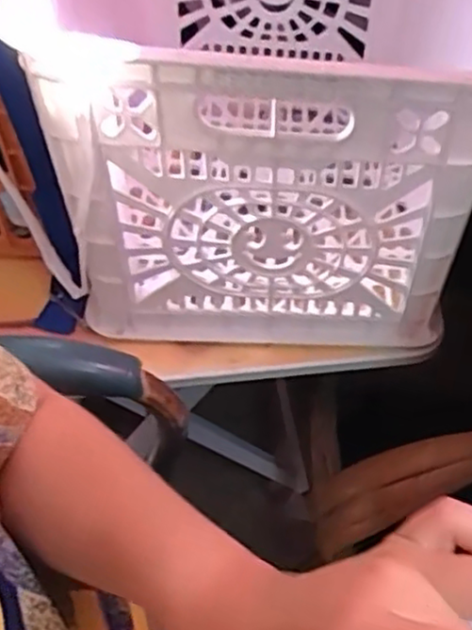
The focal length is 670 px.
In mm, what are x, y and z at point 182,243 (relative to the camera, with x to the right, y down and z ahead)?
(-40, -54, 569)

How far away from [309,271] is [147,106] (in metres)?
0.19

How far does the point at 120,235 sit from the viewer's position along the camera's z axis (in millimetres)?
561

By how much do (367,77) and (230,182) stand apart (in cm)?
12.7

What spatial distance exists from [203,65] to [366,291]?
244mm

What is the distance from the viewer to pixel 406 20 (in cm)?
83.3

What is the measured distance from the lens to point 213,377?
62.1cm

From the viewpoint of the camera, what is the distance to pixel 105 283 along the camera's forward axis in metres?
0.61

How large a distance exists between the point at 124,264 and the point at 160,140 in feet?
0.42

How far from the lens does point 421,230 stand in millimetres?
539

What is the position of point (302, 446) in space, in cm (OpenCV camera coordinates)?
(11.3, 22.1, 109.9)

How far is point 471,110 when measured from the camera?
457mm

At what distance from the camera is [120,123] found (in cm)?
48.7

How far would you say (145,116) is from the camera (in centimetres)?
48.0

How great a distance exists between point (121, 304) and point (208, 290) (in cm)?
7.9

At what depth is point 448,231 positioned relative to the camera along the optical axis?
1.772ft

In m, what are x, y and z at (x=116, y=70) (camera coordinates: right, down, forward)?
(-0.070, -0.147, 0.454)

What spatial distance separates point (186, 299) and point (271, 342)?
88 mm
